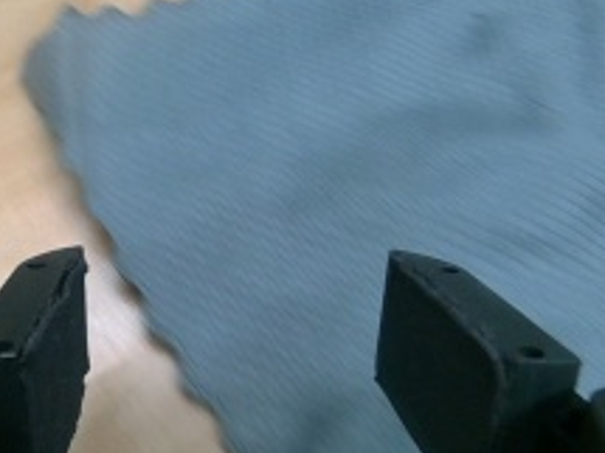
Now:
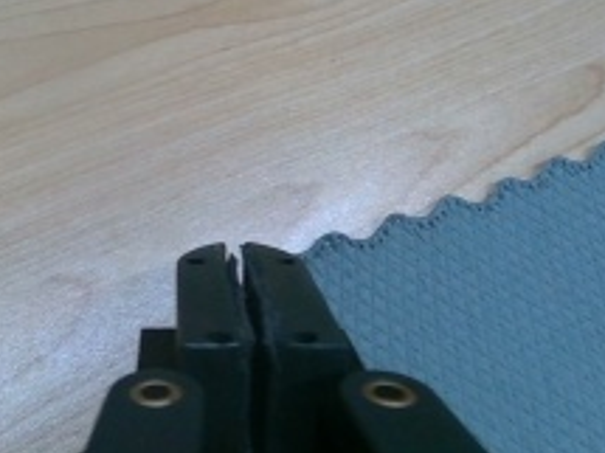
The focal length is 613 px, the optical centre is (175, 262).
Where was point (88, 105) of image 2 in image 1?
out of view
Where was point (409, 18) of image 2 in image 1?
out of view
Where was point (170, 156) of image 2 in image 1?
out of view
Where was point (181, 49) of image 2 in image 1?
out of view
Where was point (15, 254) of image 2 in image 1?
out of view
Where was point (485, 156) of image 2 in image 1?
out of view
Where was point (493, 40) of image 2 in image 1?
out of view
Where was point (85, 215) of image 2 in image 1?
out of view
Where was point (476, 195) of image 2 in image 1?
out of view
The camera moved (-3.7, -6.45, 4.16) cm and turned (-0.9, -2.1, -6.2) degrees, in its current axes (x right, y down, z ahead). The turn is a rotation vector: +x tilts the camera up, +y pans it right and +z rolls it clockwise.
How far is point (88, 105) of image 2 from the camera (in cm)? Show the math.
Match in image 1: out of view, so can't triangulate
Depth ≈ 13.6 cm
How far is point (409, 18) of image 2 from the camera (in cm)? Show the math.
Match in image 1: out of view, so can't triangulate
Depth ≈ 15.3 cm
